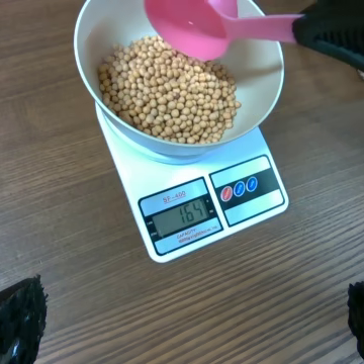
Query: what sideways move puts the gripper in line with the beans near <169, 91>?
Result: Left 3.3 cm
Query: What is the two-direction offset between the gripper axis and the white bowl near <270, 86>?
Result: Right 5.6 cm, up 2.2 cm
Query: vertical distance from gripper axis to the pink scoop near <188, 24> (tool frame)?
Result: Up 7.0 cm
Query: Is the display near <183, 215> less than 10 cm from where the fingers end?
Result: No
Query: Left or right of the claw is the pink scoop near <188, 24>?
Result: Left
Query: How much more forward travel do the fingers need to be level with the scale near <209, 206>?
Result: 20.4 cm
